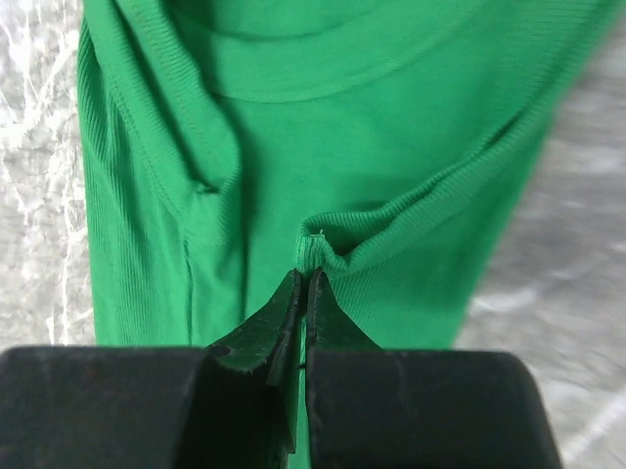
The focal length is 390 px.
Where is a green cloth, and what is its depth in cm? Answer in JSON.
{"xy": [353, 137], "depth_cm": 16.0}
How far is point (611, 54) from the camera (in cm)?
12.9
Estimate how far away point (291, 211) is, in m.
0.18
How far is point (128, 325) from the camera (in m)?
0.22
